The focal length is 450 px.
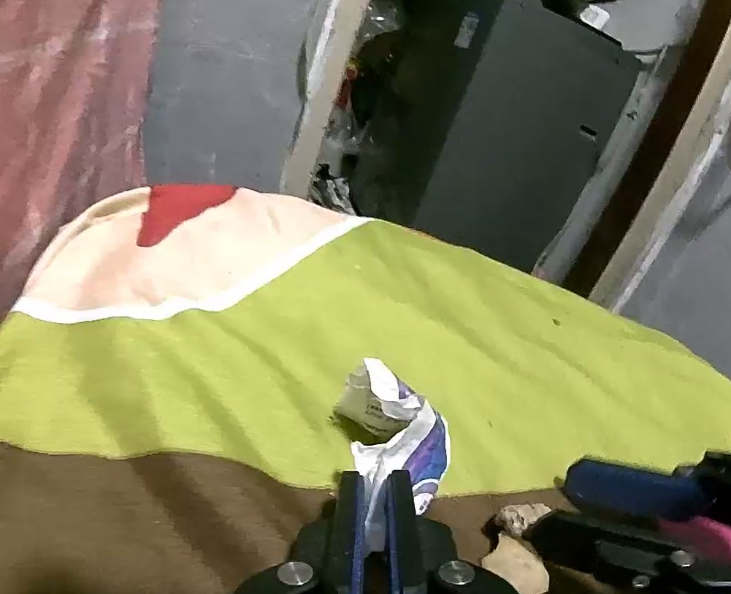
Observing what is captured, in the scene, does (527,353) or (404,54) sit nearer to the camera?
(527,353)

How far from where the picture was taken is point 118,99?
1.024 ft

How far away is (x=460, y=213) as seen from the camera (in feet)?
3.611

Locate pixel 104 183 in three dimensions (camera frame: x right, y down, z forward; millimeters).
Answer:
(-213, -103, 319)

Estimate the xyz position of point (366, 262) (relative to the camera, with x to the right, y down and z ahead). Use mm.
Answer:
(1, -17, 221)

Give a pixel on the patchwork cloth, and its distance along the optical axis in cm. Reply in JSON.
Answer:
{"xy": [236, 346], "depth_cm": 15.6}

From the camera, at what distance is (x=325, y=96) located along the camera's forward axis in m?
0.548

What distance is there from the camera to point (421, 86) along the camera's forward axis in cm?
109.9

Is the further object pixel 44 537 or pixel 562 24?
pixel 562 24

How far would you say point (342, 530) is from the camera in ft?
0.278

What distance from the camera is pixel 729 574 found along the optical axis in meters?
0.067

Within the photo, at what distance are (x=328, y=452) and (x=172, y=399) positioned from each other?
0.053 meters

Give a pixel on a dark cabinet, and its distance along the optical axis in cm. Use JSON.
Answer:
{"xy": [513, 127], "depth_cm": 98.4}

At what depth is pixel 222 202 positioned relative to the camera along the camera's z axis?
229 mm

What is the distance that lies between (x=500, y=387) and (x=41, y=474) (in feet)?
0.571

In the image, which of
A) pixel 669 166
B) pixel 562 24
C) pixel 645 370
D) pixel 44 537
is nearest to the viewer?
pixel 44 537

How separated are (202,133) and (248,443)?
510 mm

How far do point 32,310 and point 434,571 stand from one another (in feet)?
0.558

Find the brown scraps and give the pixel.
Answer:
[516,570]

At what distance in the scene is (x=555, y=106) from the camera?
3.178ft
